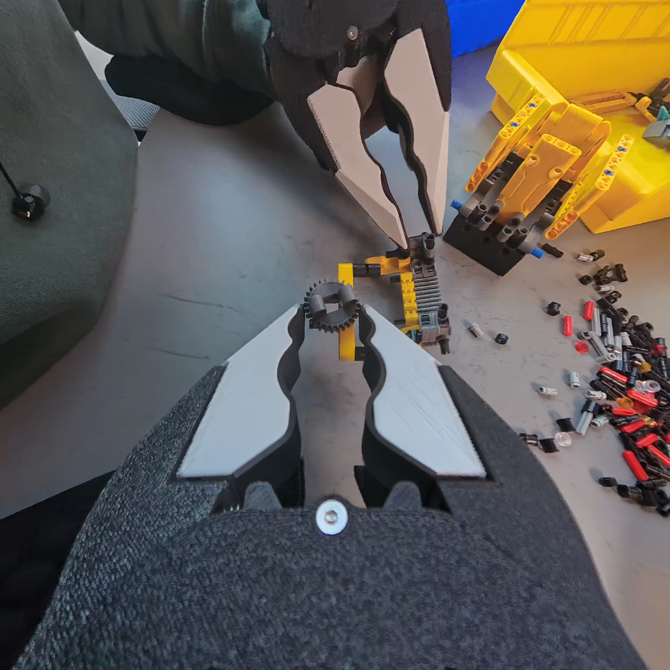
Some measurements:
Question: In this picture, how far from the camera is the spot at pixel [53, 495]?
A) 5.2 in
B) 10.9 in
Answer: A)

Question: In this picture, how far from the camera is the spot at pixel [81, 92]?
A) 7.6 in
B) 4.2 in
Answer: A)

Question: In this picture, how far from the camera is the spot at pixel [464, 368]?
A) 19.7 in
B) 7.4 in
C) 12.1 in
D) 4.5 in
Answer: B)

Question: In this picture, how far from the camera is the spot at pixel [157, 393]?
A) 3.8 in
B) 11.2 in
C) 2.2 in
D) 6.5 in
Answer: D)

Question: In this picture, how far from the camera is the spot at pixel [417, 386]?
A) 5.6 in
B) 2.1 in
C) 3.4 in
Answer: C)

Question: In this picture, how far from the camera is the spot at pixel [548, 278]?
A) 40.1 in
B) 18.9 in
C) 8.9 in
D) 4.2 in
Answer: C)

